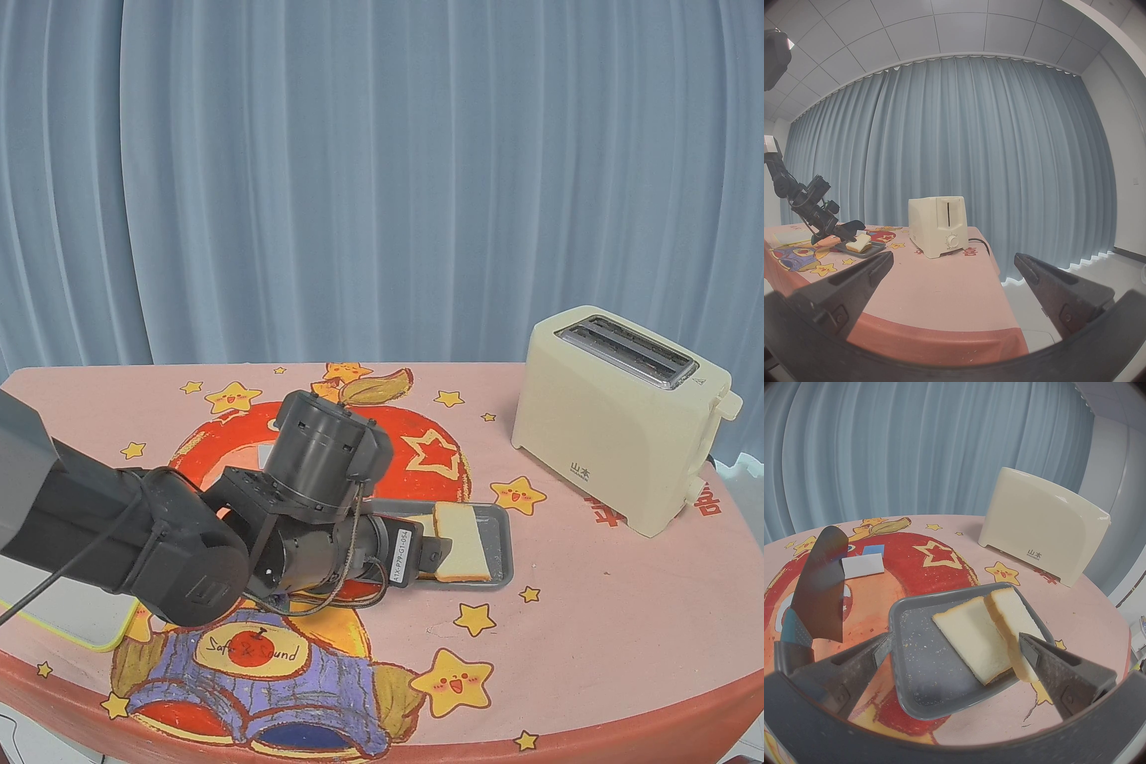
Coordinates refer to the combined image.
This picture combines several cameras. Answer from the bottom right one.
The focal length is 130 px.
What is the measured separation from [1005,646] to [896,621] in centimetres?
10.3

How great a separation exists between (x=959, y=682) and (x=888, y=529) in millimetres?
307

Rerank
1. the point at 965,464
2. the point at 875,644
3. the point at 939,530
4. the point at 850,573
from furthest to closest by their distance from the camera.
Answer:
the point at 965,464 → the point at 939,530 → the point at 850,573 → the point at 875,644

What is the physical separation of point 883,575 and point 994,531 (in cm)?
20.7

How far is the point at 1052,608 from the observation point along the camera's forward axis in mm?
165

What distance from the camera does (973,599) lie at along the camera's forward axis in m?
0.140

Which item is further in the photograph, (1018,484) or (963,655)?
(1018,484)

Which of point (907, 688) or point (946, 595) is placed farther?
point (946, 595)

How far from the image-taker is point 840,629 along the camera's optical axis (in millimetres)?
93

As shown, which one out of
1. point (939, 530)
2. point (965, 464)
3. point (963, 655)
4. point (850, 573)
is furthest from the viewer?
point (965, 464)

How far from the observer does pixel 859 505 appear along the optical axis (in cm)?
61.3

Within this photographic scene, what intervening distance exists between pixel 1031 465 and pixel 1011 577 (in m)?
1.326

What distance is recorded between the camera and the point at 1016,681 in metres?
0.085

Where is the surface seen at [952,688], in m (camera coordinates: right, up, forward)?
(-0.002, -0.087, 0.078)

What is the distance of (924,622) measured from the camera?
119 millimetres

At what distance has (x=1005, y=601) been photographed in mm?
100

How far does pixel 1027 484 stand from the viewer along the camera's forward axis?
168mm

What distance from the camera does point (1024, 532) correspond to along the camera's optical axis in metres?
0.210

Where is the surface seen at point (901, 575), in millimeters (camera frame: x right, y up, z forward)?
(-74, -3, 169)

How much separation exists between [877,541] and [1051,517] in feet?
1.035

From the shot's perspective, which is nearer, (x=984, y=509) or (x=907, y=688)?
(x=907, y=688)

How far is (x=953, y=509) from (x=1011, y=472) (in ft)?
2.790

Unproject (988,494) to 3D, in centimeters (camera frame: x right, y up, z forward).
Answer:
(27.5, 64.1, 94.4)
